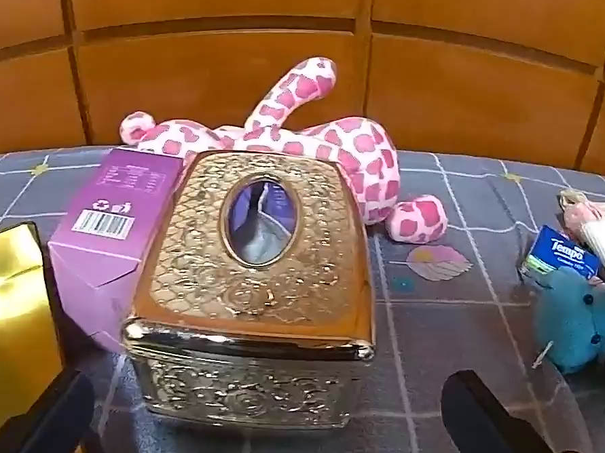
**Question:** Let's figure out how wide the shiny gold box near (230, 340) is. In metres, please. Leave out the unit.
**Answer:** 0.113

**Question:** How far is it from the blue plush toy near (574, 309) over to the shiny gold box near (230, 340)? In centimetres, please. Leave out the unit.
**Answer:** 26.0

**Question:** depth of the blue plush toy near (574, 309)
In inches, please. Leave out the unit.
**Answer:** 9.9

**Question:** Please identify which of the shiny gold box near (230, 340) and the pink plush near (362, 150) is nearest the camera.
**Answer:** shiny gold box

